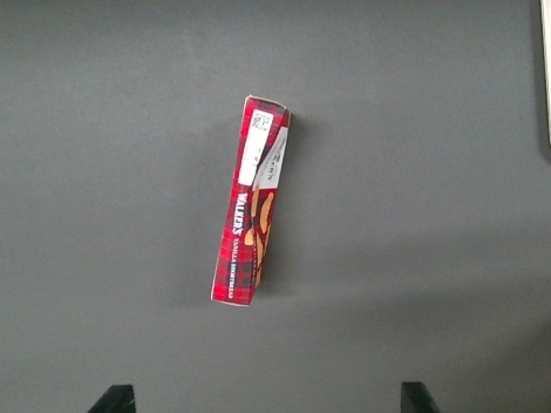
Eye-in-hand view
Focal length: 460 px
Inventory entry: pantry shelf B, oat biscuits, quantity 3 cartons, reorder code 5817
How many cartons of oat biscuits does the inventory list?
The inventory lists 3 cartons of oat biscuits.
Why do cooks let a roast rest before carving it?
Resting lets the juices settle back into the meat, so less runs out when it's cut.
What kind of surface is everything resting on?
A plain grey surface
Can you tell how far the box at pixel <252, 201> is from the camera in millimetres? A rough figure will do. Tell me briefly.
Close to 476 mm.
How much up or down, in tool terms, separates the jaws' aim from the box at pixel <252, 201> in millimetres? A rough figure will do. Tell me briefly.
That's 41 mm up, gripper frame.
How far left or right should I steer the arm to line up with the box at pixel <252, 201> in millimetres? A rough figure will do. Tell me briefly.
34 mm left or so.
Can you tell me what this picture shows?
A red tartan box of Walkers vanilla shortbread lies on a plain grey surface, with two dark gripper tips at the bottom edge.
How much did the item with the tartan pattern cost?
I can't tell its price from the photo.
